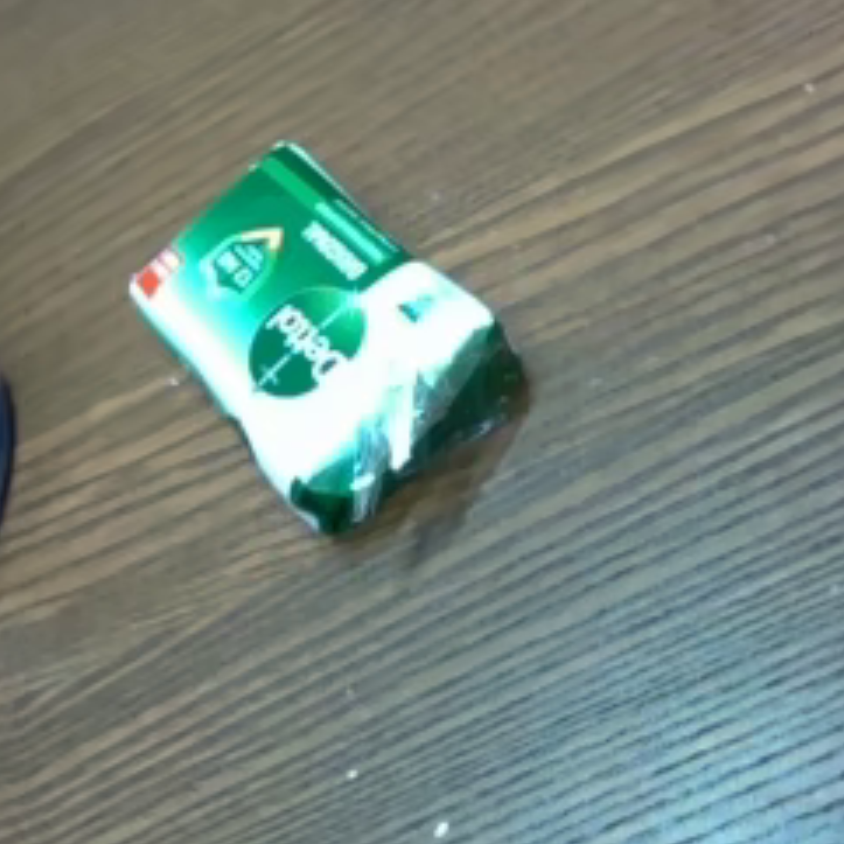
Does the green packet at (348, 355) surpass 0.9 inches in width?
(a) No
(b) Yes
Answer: (b)
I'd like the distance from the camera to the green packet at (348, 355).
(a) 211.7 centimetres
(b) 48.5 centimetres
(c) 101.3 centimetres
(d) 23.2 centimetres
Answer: (d)
